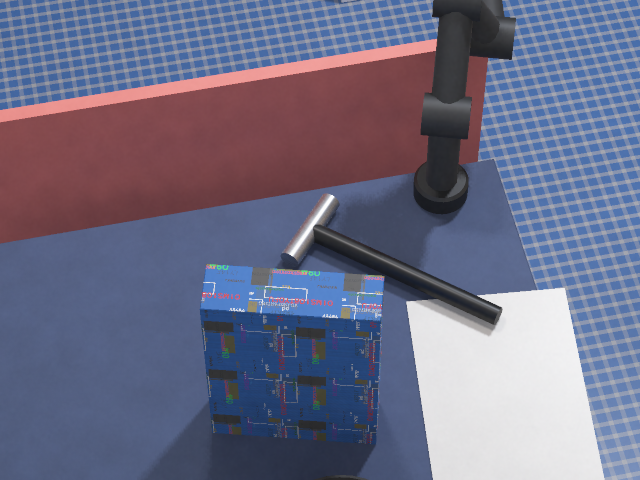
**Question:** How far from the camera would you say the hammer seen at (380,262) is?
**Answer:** That's 8.2 feet.

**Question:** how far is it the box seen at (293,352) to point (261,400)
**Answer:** Looks like 0.4 feet.

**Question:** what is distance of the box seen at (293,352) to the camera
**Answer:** 7.3 feet from the camera.

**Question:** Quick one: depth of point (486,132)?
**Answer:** About 12.5 feet.

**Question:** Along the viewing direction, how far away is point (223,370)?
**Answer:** It's about 7.4 feet away.

